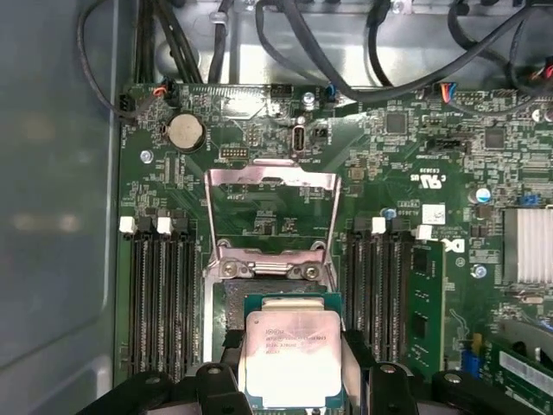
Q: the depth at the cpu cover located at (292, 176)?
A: 19.8 cm.
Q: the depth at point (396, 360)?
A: 19.4 cm.
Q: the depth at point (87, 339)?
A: 17.6 cm.
